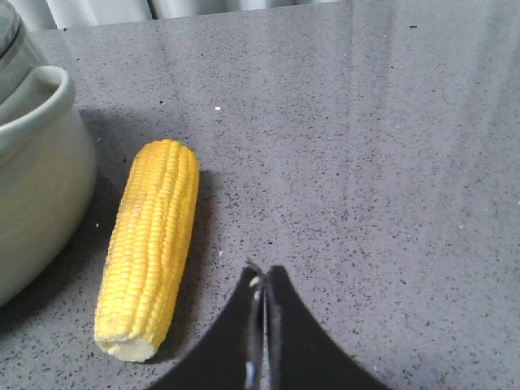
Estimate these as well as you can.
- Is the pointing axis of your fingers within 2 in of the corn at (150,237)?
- No
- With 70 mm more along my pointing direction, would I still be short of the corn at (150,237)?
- Yes
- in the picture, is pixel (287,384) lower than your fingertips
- Yes
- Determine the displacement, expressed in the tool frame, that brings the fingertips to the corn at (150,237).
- Left: 2.6 in, down: 1.6 in, forward: 4.5 in
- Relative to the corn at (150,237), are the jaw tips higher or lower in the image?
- Lower
